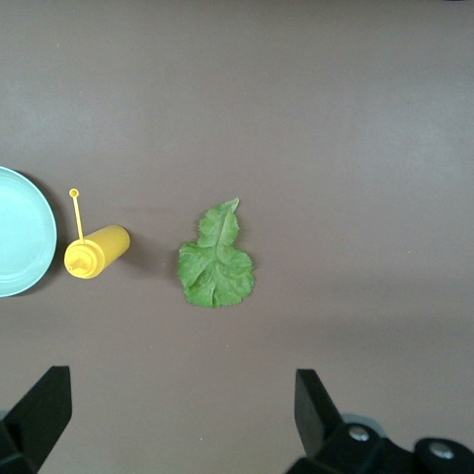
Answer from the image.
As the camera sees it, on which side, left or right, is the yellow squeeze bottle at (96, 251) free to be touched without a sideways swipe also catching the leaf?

Left

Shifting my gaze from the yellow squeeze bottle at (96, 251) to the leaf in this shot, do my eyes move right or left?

Right

